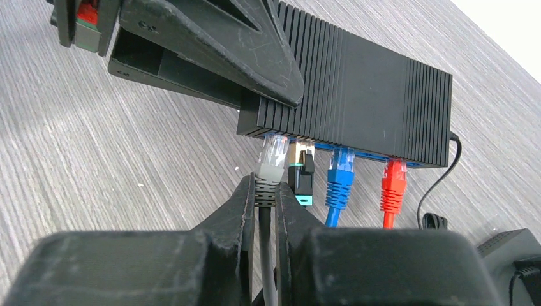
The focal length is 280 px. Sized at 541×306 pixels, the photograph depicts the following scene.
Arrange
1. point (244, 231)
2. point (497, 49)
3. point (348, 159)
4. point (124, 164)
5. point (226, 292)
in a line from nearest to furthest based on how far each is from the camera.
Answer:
point (226, 292), point (244, 231), point (348, 159), point (124, 164), point (497, 49)

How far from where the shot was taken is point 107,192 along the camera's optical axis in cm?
19.7

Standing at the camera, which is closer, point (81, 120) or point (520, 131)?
point (81, 120)

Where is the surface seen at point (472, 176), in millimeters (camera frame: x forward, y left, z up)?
(273, -200, -22)

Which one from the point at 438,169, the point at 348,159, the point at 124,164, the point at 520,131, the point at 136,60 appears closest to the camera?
the point at 136,60

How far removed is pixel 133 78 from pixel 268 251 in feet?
0.357

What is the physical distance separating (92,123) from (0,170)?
0.064 meters

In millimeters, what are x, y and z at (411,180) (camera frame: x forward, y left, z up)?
(256, -129, -25)

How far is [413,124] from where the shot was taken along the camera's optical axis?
0.170m

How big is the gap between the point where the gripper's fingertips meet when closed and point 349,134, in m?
0.054

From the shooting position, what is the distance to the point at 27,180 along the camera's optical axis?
189 millimetres

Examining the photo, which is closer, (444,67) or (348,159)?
(348,159)

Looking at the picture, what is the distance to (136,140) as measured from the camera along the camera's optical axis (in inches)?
8.56

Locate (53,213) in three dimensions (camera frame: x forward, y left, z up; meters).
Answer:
(0.184, 0.148, -0.040)

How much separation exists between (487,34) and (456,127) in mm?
197

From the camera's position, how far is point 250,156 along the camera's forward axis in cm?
23.2

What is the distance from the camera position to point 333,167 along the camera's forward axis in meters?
0.159

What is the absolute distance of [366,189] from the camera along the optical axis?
24.2cm

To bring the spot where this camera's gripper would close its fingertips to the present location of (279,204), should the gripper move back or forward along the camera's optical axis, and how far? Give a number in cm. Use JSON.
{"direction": "back", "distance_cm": 4.2}

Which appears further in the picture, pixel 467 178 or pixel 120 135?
pixel 467 178

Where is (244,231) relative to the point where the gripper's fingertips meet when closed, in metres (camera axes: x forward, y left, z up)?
(-0.068, 0.005, -0.006)

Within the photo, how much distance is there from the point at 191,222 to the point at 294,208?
0.409ft

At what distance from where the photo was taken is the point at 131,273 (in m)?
0.031

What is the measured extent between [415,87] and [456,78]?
212 millimetres

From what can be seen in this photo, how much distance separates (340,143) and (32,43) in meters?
0.272

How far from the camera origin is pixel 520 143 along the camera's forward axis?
0.307m

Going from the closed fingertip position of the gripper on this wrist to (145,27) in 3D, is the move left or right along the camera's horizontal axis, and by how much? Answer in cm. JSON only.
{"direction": "left", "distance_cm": 3.8}
